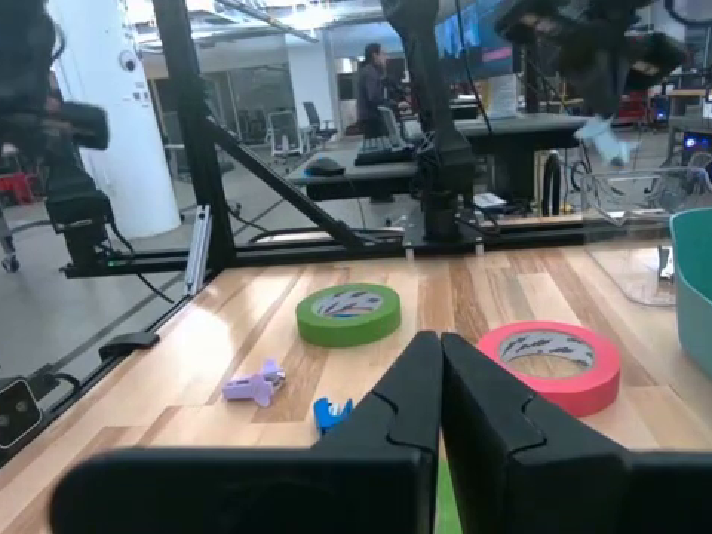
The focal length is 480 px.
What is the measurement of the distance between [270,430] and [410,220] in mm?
525

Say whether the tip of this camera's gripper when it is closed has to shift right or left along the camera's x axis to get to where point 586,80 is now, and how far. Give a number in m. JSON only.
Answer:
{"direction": "right", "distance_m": 0.189}

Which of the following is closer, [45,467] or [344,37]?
[45,467]

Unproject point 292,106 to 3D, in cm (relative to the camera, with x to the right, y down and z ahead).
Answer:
(-60.1, -156.5, 474.2)

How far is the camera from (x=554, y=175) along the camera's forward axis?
1295 millimetres

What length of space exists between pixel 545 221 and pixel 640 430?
49.7cm

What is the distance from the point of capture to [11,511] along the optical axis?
0.348 metres

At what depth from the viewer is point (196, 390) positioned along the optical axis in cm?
46.4

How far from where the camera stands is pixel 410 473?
0.034 metres

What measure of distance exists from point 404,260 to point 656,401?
433mm

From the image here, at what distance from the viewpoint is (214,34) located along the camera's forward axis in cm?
461.0

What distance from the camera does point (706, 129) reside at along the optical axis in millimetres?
3445

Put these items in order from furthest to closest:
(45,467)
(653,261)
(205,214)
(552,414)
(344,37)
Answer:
(344,37), (205,214), (653,261), (45,467), (552,414)

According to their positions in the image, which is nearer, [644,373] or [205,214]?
[644,373]

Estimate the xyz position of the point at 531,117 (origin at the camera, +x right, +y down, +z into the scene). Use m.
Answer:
(0.467, -0.395, 1.239)

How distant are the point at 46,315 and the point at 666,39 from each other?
10.645 feet

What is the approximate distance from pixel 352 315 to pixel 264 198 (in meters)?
4.173

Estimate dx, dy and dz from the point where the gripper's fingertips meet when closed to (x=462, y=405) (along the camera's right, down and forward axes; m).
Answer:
(-0.002, 0.004, -0.030)

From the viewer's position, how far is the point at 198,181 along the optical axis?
2.504 feet

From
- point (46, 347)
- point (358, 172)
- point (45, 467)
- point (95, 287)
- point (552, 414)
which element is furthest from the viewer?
point (95, 287)

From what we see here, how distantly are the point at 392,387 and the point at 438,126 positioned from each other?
0.664 m

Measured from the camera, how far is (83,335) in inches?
100.53

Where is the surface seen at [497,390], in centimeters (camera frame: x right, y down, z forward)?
(2.2, 1.9, 7.3)

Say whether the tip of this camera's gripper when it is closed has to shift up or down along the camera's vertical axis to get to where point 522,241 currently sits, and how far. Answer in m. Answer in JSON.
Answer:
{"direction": "up", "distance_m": 0.059}

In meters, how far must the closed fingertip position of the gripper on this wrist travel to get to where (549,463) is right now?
0.060

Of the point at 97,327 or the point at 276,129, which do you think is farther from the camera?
the point at 276,129

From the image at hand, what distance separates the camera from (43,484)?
14.47 inches
